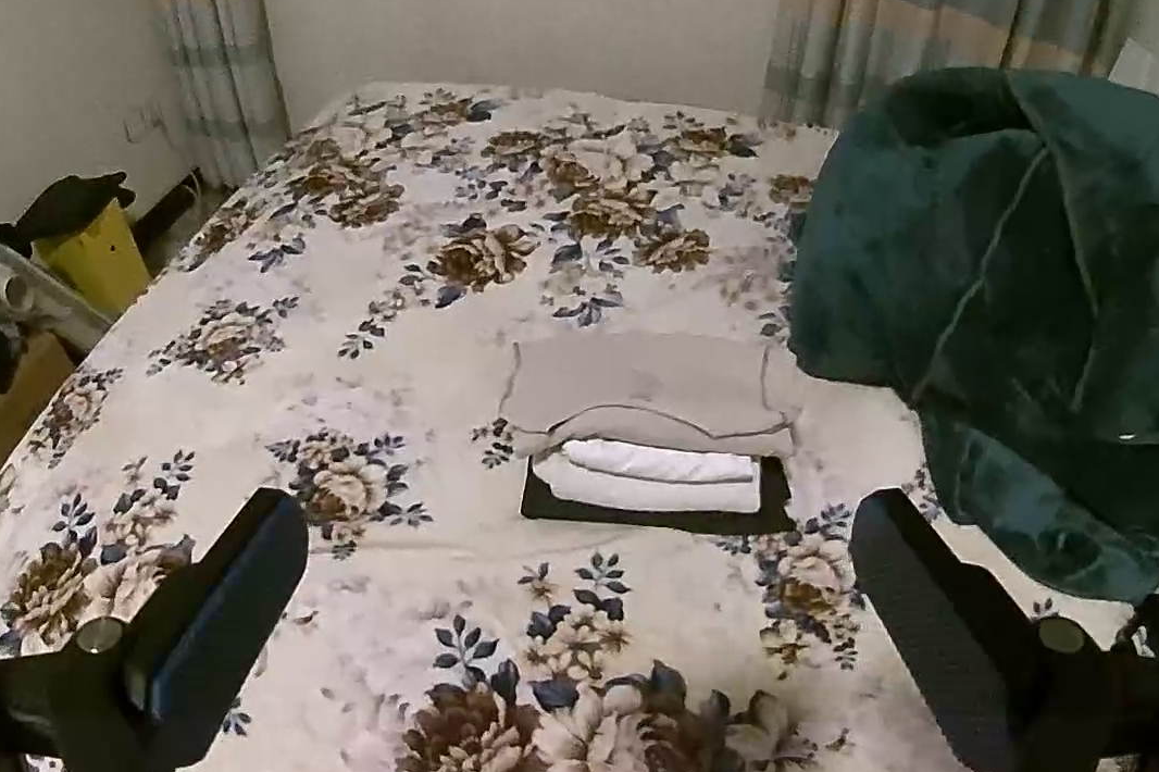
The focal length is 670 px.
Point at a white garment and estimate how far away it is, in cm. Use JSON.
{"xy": [573, 483], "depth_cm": 69.4}
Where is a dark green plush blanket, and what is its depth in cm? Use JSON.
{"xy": [1026, 252], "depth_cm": 77.0}
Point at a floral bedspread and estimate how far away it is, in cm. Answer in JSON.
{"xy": [573, 744], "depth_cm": 53.7}
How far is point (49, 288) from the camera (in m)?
1.263
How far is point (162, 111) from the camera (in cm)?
190.4
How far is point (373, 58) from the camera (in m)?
1.848
